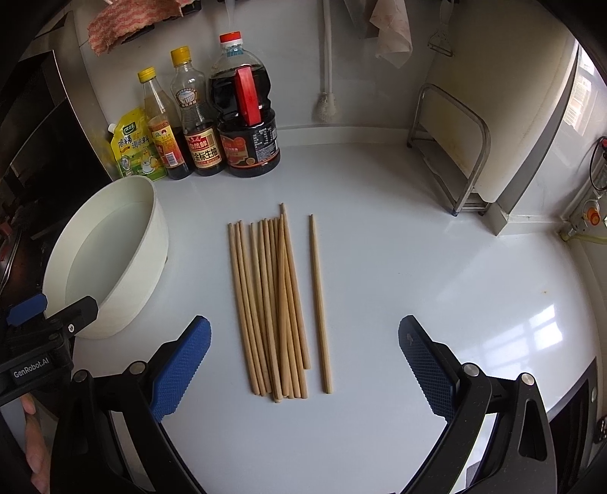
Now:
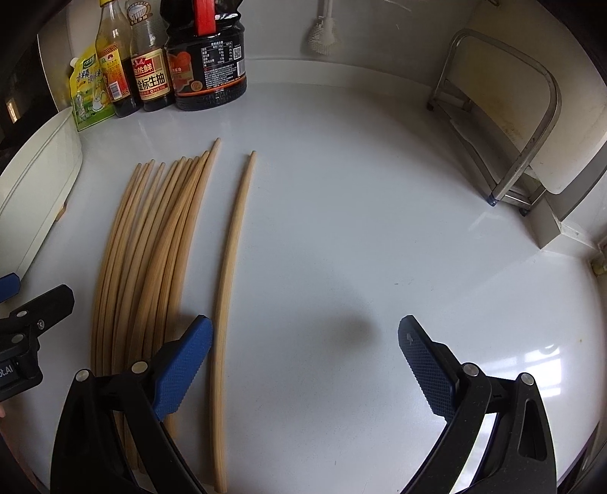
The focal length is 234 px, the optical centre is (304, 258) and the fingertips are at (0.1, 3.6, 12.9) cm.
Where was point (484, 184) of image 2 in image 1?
[448, 202]
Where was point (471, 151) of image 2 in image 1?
[438, 179]
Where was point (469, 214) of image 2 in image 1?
[439, 225]
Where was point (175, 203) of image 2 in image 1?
[279, 250]
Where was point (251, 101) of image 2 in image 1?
[284, 166]
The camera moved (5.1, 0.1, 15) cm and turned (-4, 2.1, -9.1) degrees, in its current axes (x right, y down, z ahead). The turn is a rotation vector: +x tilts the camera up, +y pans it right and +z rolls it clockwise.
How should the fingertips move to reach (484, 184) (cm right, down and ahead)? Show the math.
Same point in image 1: (448, 202)
Lens distortion: too large to triangulate
Depth by eye ~ 20.3 cm
Right of the camera ~ 21.1 cm
Down from the camera ~ -8.7 cm
From the fingertips = (right, down, depth) - fingertips = (21.1, -8.7, 20.3) - (0.1, 3.6, 12.9) = (21.0, -12.3, 7.4) cm
Between the fingers? no
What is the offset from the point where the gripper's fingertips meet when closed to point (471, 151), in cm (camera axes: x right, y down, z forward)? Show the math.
Same point in image 1: (438, 179)
Lens distortion: too large to triangulate
Depth by eye ~ 20.4 cm
Right of the camera ~ 19.9 cm
Down from the camera ~ -12.8 cm
From the fingertips = (right, down, depth) - fingertips = (19.9, -12.8, 20.4) - (0.1, 3.6, 12.9) = (19.8, -16.4, 7.5) cm
Between the fingers? no
